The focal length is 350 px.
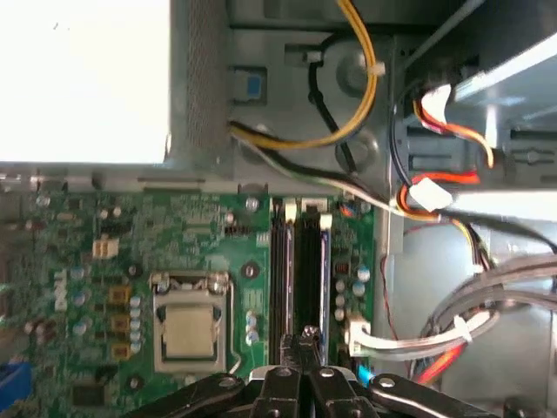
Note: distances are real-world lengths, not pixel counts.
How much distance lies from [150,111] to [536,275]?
0.176m

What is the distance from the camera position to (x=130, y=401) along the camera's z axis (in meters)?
0.226

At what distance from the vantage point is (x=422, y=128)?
0.227 m

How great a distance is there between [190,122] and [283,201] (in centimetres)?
12.5

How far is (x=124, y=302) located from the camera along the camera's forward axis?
216 mm

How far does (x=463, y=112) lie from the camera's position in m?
0.180

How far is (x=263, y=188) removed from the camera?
0.230 m

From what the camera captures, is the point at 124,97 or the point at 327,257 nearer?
the point at 124,97

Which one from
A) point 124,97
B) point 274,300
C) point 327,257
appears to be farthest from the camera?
point 274,300

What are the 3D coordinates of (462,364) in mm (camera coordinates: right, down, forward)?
(139, 113, 256)

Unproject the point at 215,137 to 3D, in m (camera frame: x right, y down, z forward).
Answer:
(-0.027, -0.033, 0.149)

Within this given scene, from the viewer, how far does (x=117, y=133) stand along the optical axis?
0.254 feet

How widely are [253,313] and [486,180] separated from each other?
15.3 cm

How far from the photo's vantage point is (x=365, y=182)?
23.5 cm

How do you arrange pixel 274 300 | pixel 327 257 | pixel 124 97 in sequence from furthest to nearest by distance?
pixel 274 300
pixel 327 257
pixel 124 97

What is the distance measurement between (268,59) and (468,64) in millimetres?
123

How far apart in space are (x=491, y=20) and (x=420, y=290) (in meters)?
0.172

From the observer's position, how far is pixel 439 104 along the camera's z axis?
0.537 ft

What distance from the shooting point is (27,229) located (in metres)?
0.216

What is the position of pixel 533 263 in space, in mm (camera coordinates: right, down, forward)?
(120, 23, 160)

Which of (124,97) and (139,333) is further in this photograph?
(139,333)

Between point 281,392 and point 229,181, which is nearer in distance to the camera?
point 281,392

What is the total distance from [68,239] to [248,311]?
0.408 feet
